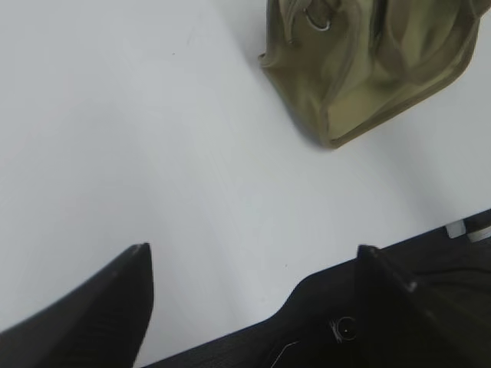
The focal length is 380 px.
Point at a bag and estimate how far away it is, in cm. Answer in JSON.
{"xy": [350, 63], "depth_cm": 31.9}
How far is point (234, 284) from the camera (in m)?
0.363
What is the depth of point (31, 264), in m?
0.357
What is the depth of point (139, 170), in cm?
39.6
